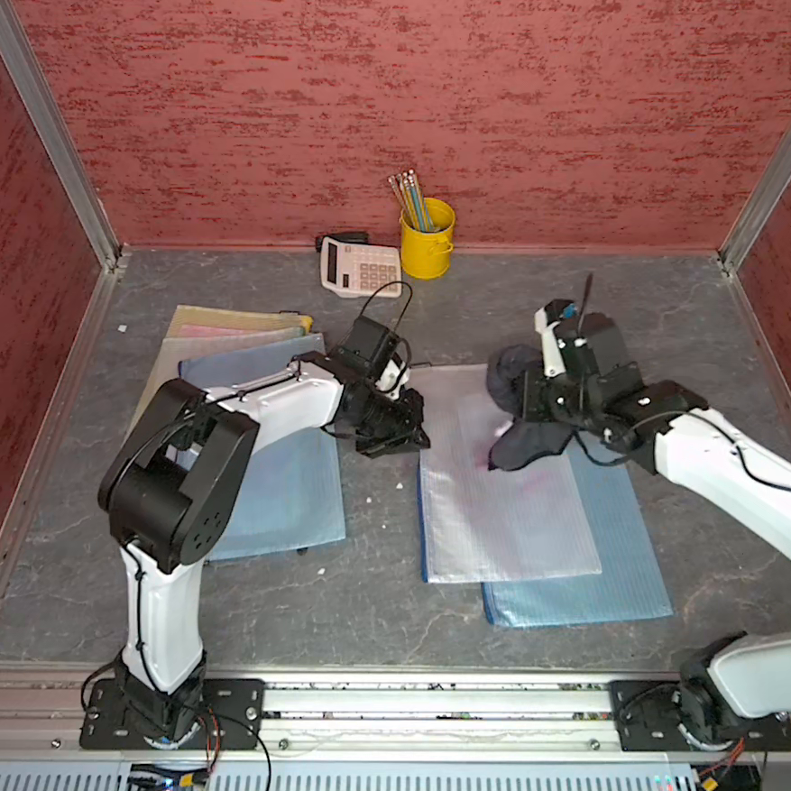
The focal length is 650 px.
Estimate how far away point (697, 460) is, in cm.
55.6
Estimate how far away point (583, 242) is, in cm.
125.5
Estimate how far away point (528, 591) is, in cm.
84.7
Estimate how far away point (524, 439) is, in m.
0.846
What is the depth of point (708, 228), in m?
1.221
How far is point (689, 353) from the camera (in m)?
1.097
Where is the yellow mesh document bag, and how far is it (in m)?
(205, 319), 1.133 m
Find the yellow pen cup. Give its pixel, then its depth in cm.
(426, 253), 114.7 cm
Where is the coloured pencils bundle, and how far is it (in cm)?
(419, 216), 113.3 cm
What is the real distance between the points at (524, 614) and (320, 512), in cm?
29.5
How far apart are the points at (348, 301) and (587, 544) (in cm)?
54.8
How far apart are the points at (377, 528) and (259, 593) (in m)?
0.174
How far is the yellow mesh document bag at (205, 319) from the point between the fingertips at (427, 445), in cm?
45.9
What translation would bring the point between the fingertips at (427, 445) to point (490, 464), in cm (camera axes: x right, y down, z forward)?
8.4, 1.9, -3.9
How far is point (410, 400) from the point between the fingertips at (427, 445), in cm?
10.8
